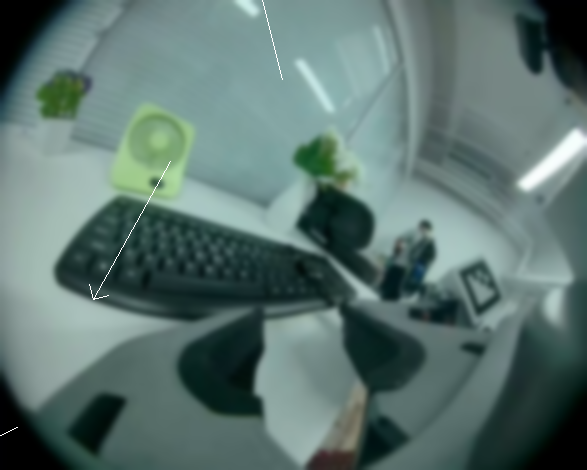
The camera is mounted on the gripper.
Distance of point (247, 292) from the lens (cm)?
Its depth is about 13.7 centimeters.

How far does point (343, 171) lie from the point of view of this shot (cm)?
Its depth is about 34.3 centimeters.

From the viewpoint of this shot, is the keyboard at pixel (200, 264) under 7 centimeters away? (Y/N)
N

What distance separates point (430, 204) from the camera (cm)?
Somewhere near 209.4 centimeters.

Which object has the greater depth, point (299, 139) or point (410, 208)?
Point (410, 208) is further.

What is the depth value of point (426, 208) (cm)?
It's roughly 212.6 centimeters from the lens.

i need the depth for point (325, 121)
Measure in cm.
Point (325, 121) sits about 59.2 centimeters away.

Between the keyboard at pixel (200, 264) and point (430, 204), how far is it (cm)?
Looks like 338.9 centimeters.

